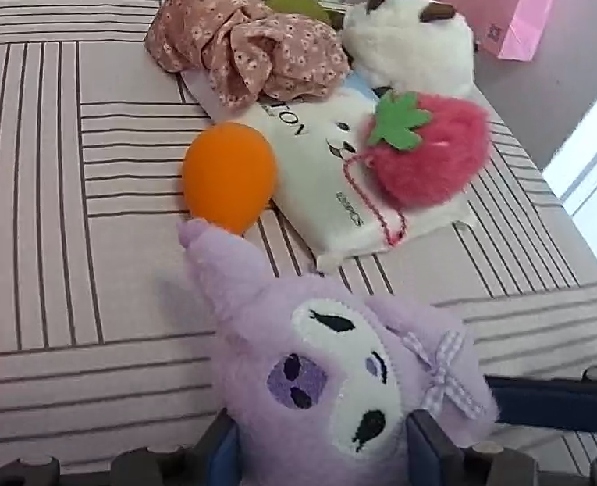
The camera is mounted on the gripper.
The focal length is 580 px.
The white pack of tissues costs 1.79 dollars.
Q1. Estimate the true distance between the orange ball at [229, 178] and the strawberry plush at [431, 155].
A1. 8.5cm

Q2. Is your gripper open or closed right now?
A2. It's open.

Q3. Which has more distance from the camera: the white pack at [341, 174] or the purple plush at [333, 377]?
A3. the white pack

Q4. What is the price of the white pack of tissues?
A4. The white pack of tissues costs 1.79 dollars.

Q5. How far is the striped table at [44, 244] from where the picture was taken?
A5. 21.8cm

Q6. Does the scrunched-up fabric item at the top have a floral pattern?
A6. Yes, it has small flowers all over it.

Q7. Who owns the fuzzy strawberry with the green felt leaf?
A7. I can't tell who owns it from the photo.

